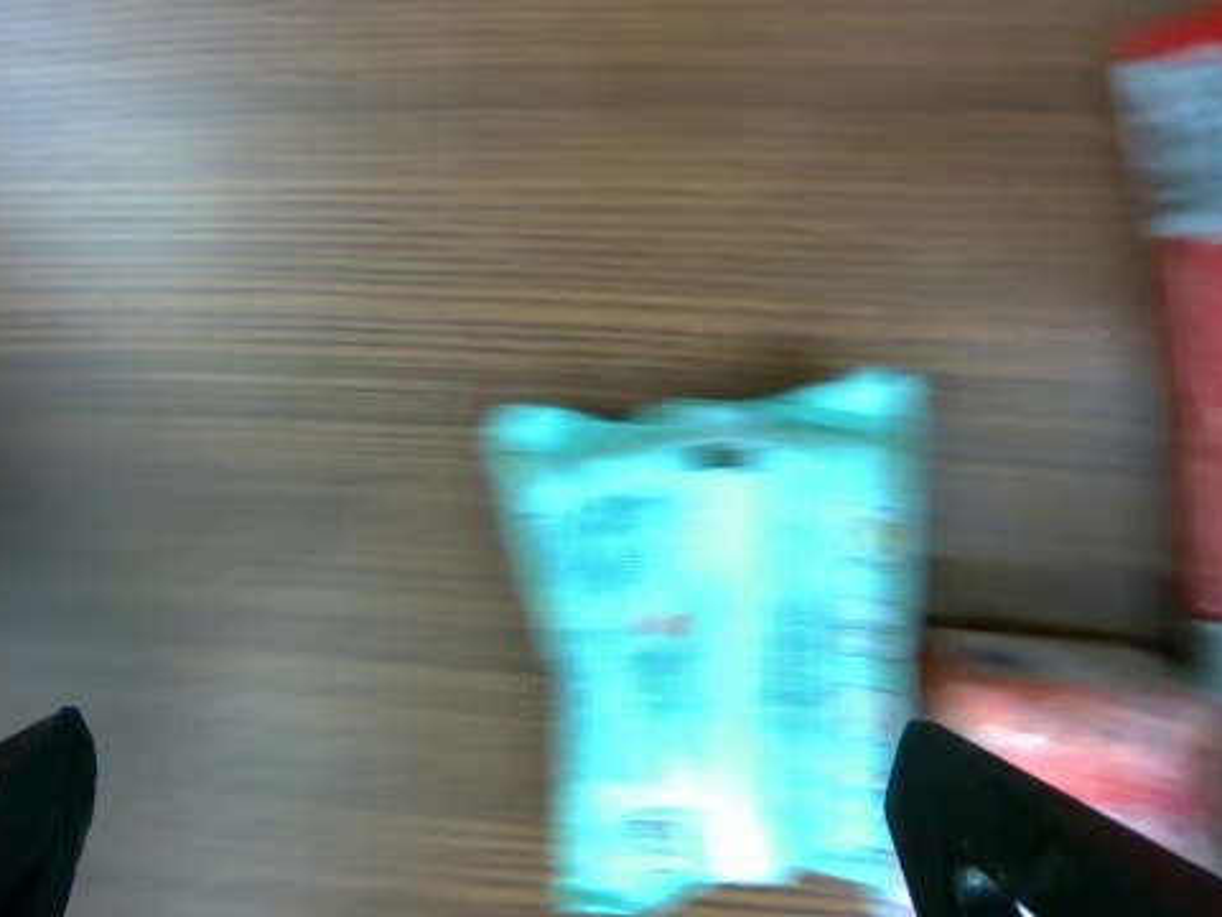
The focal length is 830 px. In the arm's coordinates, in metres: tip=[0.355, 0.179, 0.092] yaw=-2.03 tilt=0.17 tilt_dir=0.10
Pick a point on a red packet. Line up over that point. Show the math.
Red packet: at (1215, 67)
Where the gripper would land: (531, 493)
Error right in the image ≈ 0.121 m
Error up in the image ≈ 0.087 m
Image right, in the arm's axes = (cos(yaw), sin(yaw)) = (cos(-2.03), sin(-2.03)) = (-0.443, -0.896)
Image up, in the arm's axes = (-sin(yaw), cos(yaw)) = (0.896, -0.443)
Move = error right · image right + error up · image up = 0.121 · (-0.443, -0.896) + 0.087 · (0.896, -0.443) = (0.024, -0.147) m
Goal = tip + move = (0.355, 0.179) + (0.024, -0.147) = (0.379, 0.032) m
Distance to move = √(0.024² + (-0.147)²) = 0.149 m
Lined up to begin with (within 0.02 m)? 0.149 ≥ 0.02, so no
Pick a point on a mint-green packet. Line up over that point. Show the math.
Mint-green packet: at (716, 518)
Where the gripper would land: (531, 493)
Error right in the image ≈ 0.037 m
Error up in the image ≈ 0.005 m, ignoring height (the point only appears below the landing spot because of the viewpoint)
Image right, in the arm's axes = (cos(yaw), sin(yaw)) = (cos(-2.03), sin(-2.03)) = (-0.443, -0.896)
Image up, in the arm's axes = (-sin(yaw), cos(yaw)) = (0.896, -0.443)
Move = error right · image right + error up · image up = 0.037 · (-0.443, -0.896) + 0.005 · (0.896, -0.443) = (-0.012, -0.035) m
Goal = tip + move = (0.355, 0.179) + (-0.012, -0.035) = (0.343, 0.144) m
Distance to move = √((-0.012)² + (-0.035)²) = 0.037 m
Lined up to begin with (within 0.02 m)? 0.037 ≥ 0.02, so no
